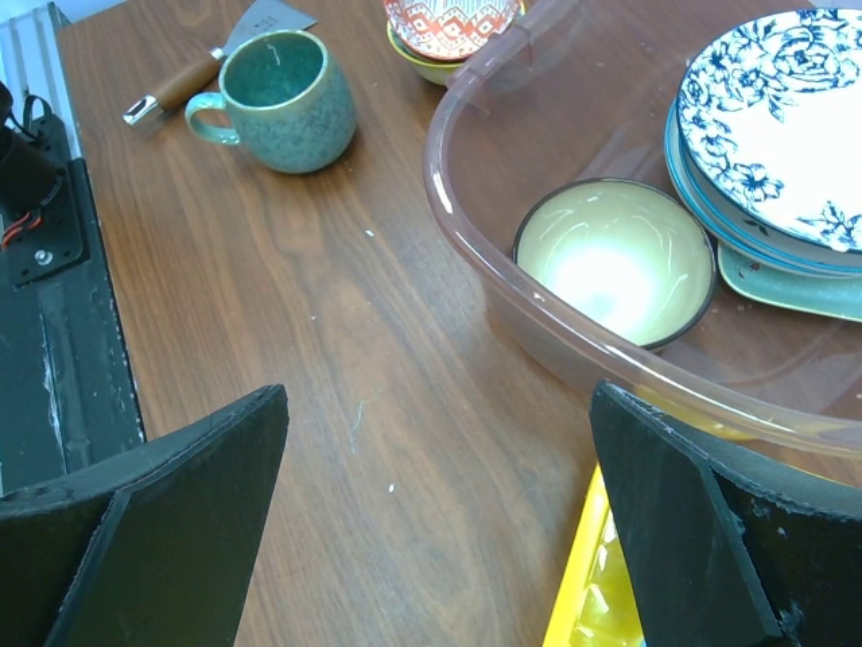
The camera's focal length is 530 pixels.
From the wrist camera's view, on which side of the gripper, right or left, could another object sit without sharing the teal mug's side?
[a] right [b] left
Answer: a
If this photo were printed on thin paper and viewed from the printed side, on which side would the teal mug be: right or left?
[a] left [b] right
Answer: a
